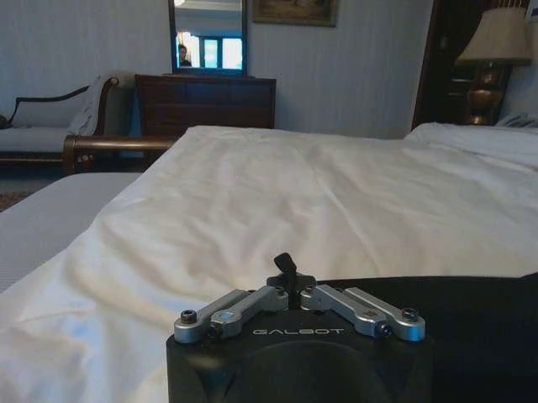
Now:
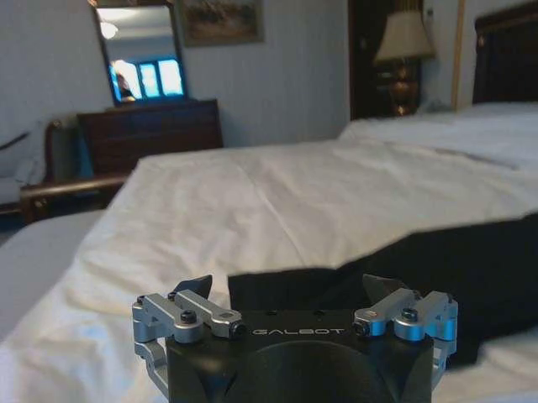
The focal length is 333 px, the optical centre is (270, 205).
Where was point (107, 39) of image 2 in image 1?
[176, 6]
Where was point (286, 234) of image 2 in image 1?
[356, 239]
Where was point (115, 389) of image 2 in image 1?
out of view
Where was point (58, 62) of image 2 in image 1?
[126, 21]
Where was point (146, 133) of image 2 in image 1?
[199, 105]
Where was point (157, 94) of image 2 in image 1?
[216, 67]
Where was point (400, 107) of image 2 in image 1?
[476, 118]
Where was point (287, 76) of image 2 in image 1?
[353, 68]
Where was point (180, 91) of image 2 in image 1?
[239, 67]
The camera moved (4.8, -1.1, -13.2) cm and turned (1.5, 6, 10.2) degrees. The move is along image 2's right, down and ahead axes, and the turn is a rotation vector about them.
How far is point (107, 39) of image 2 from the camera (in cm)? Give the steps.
In image 1: (176, 6)
Lens distortion: small
With the camera's turn undone = (176, 6) rotated by (-1.5, -6, -10.2) degrees = (104, 33)
Disparity in y = 33 - 39 = -6 px, too small to triangulate
Depth by eye ~ 296.5 cm
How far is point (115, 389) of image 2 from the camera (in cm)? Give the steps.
In image 1: out of view, so can't triangulate
Depth by eye ~ 30.7 cm
